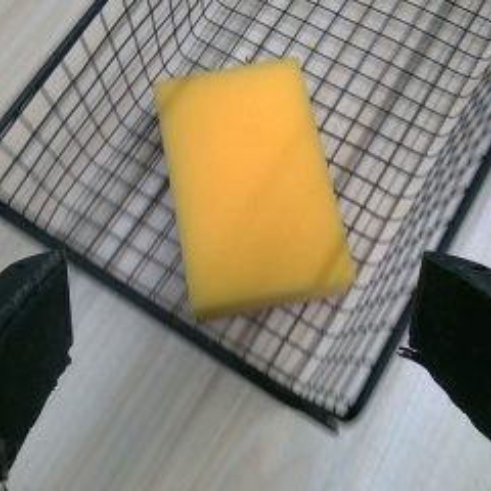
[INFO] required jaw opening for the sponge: 6.5cm.
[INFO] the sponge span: 10.7cm.
